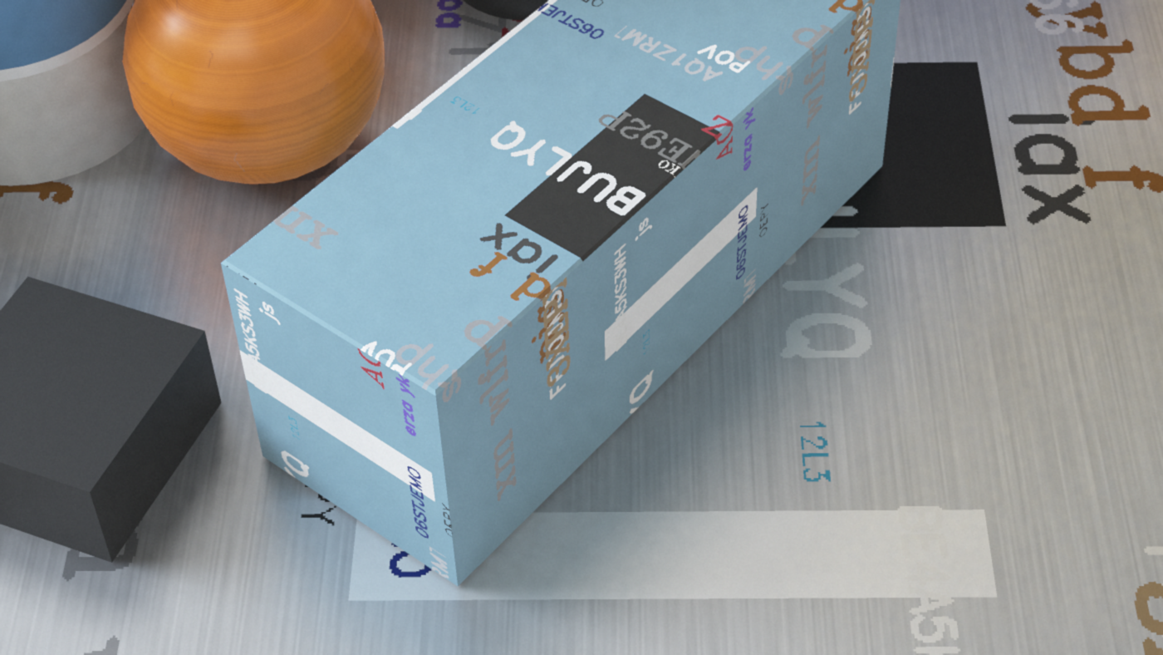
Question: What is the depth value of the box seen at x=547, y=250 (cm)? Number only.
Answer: 49.6

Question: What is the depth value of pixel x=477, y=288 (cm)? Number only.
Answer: 48.8

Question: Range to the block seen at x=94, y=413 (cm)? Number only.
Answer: 52.5

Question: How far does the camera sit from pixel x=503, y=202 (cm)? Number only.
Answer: 50.7

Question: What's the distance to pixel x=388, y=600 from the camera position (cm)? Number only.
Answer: 51.9

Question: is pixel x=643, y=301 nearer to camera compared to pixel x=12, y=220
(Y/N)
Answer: Y

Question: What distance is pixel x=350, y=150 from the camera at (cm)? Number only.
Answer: 62.9

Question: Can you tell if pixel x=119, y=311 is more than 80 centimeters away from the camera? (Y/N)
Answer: N

